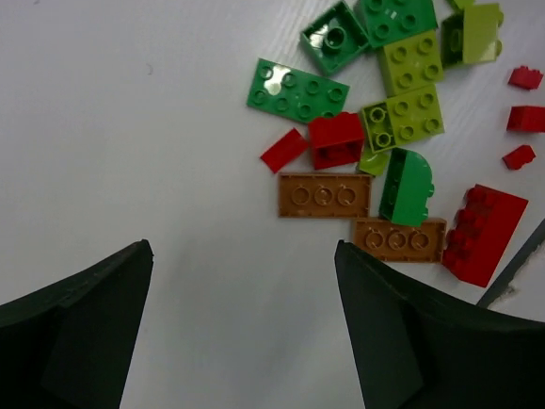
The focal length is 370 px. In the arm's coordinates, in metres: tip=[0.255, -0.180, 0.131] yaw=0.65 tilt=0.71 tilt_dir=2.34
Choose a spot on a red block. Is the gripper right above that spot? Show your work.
Red block: at (490, 216)
Going straight down, the gripper lands at: (265, 202)
Offset right in the image ≈ 0.145 m
Offset up in the image ≈ -0.003 m
Image right, in the arm's axes = (cos(yaw), sin(yaw)) = (cos(0.65), sin(0.65)) = (0.796, 0.605)
Image up, in the arm's axes = (-sin(yaw), cos(yaw)) = (-0.605, 0.796)
Move = offset right · image right + offset up · image up = 0.145 · (0.796, 0.605) + (-0.003) · (-0.605, 0.796) = (0.117, 0.085) m
Target = tip + move = (0.255, -0.180) + (0.117, 0.085) = (0.372, -0.095) m
Distance to move = √(0.117² + 0.085²) = 0.145 m
Lined up (within 0.02 m)? 0.145 ≥ 0.02, so no
